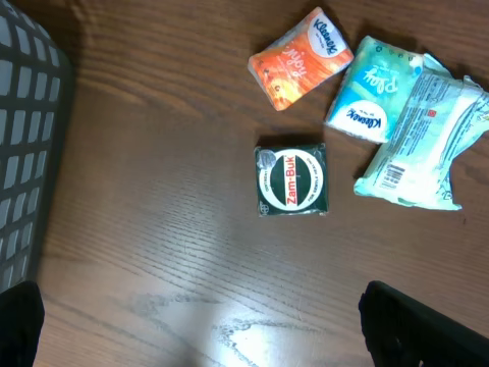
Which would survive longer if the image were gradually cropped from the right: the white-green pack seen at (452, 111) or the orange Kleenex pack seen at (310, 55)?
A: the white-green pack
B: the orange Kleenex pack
B
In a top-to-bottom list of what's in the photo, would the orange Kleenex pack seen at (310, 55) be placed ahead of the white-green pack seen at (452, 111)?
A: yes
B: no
A
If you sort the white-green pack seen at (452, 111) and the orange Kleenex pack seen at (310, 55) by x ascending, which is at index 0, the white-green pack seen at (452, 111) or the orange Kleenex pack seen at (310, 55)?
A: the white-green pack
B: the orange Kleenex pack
B
